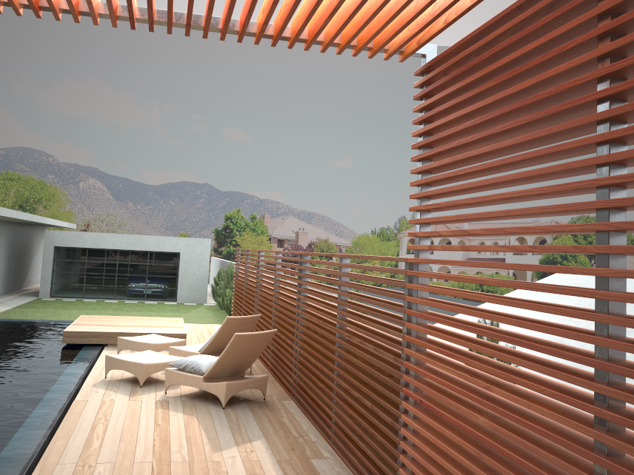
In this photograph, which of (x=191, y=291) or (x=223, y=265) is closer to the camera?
(x=191, y=291)

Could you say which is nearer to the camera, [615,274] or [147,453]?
[615,274]

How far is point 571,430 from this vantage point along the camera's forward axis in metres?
2.82

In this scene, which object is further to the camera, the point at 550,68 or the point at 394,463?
the point at 394,463

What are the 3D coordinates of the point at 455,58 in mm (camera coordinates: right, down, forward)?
(821, -1061, 3801)

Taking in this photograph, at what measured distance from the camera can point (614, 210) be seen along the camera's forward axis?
2.49m

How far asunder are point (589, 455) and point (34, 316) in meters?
20.2

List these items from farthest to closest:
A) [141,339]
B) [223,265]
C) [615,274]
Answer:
[223,265]
[141,339]
[615,274]

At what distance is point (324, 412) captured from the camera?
652 centimetres

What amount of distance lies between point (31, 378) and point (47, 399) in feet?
3.95

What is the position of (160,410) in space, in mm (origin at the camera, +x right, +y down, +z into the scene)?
(-1652, 1816, 7058)

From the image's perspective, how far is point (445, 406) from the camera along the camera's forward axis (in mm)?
3925

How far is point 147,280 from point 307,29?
2518 centimetres

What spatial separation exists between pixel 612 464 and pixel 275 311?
718cm

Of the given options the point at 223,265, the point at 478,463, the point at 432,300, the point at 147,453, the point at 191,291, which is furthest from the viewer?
the point at 223,265

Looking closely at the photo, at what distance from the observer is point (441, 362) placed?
12.7 feet

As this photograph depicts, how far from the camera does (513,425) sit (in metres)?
3.21

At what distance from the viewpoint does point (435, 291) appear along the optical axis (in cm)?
396

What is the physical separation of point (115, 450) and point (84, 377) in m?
3.34

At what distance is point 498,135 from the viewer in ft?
11.0

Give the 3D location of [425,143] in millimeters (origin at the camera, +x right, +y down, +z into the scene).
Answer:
(703, -612, 4207)

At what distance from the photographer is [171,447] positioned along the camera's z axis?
582 cm

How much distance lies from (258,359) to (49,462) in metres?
5.46
